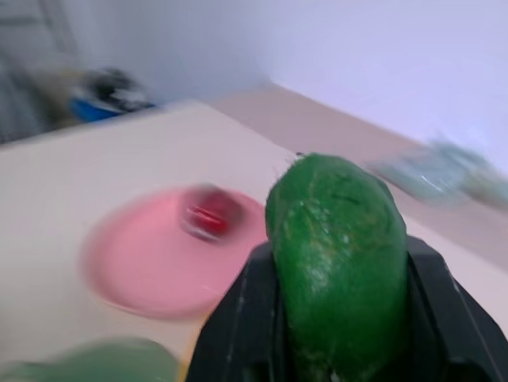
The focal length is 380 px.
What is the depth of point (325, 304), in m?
0.06
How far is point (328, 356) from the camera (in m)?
0.06
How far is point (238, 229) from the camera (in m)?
0.42
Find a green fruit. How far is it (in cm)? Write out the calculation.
Pixel: (335, 222)
Edges: (285, 304), (405, 288)
Apparent size = sqrt((405 - 285)^2 + (304 - 288)^2) = 121 px
Real size ≈ 2.2 cm
Depth = focal length * real size / apparent size = 380 * 2.2 / 121 = 6.9 cm
